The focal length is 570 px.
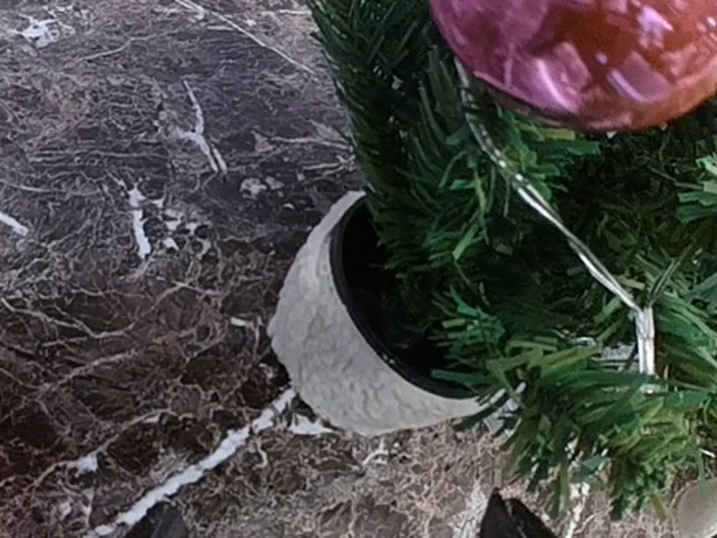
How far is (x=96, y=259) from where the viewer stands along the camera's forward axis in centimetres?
22.5

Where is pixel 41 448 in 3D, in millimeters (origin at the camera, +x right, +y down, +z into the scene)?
(-113, 67, 175)

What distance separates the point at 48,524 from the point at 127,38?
273mm

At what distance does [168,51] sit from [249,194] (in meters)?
0.115

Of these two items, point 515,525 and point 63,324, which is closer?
point 515,525

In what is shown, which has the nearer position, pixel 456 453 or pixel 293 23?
pixel 456 453

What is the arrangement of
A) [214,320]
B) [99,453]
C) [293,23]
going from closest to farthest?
[99,453], [214,320], [293,23]

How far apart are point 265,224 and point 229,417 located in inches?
4.17

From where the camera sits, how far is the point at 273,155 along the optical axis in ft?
1.044

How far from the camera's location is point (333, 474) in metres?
0.234

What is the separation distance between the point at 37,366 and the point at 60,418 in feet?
0.074

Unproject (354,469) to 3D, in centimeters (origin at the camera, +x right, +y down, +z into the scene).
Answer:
(-0.1, 8.9, 24.0)

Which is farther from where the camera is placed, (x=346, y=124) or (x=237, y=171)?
(x=346, y=124)

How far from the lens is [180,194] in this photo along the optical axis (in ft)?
0.880

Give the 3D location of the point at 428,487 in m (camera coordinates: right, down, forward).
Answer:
(0.034, 0.105, 0.256)

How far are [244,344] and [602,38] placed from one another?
8.39 inches

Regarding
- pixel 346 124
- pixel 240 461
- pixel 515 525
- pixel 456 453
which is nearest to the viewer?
pixel 515 525

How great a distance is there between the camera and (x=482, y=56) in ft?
0.208

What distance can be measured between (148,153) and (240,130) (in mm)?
63

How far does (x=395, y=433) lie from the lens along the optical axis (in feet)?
0.861

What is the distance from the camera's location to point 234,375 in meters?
0.234

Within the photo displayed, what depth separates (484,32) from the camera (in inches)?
2.41

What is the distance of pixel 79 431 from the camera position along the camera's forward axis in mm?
186
